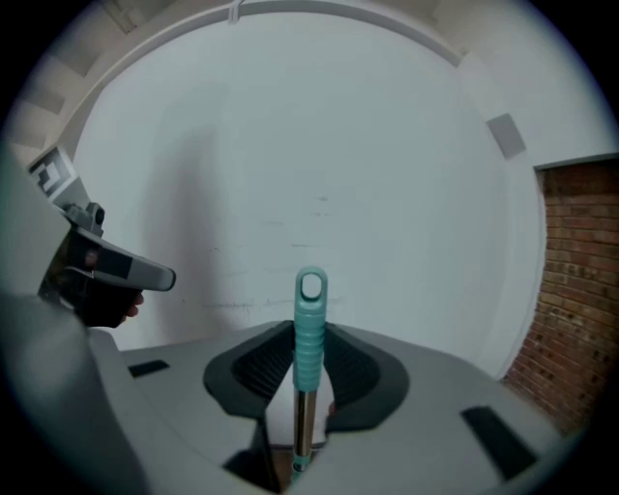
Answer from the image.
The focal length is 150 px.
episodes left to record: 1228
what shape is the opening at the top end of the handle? It's an elongated oval.
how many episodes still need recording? 1228 episodes
From where this photo was taken, how far away is the surface at (432, 170)? approx. 28.3 cm
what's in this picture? A fisheye view of a gripper holding a pole with a teal handle in front of a pale, scuffed wall, with another handheld device at the left and brickwork at the right.
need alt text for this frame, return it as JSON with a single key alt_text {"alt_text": "Fisheye wrist view of a gripper holding a teal-handled metal pole in front of a scuffed pale wall"}
